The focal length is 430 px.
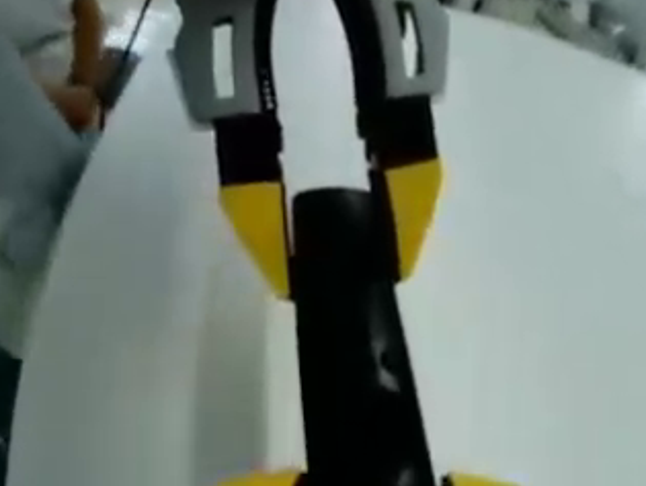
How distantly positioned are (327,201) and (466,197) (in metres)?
0.224

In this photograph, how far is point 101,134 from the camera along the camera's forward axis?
1.166ft

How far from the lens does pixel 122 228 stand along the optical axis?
0.295 meters

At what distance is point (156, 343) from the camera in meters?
0.246

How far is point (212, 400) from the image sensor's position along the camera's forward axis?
0.756ft

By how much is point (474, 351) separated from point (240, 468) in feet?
0.546

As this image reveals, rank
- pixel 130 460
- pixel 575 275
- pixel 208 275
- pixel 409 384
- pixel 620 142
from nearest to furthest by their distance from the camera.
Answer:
1. pixel 409 384
2. pixel 130 460
3. pixel 208 275
4. pixel 575 275
5. pixel 620 142

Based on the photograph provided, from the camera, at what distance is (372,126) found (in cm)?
14.5

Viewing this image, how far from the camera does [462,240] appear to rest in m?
0.331

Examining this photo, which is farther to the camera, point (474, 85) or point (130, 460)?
point (474, 85)

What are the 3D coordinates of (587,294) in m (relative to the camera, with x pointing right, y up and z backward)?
(0.221, -0.042, -0.315)

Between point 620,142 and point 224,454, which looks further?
point 620,142

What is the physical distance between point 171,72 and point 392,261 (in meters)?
0.384

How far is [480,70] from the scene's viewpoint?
1.753 feet

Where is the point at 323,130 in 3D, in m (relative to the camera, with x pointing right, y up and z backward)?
(-0.001, 0.105, -0.394)

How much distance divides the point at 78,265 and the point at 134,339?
0.242 feet

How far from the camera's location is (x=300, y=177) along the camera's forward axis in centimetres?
35.1

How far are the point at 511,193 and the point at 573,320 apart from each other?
137 mm

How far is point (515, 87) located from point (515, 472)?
492 millimetres

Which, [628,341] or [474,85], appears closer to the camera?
[628,341]

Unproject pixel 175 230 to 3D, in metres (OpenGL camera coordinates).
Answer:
(-0.106, 0.009, -0.300)

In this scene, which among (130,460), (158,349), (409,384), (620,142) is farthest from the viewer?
(620,142)

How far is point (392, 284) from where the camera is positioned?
0.154 metres
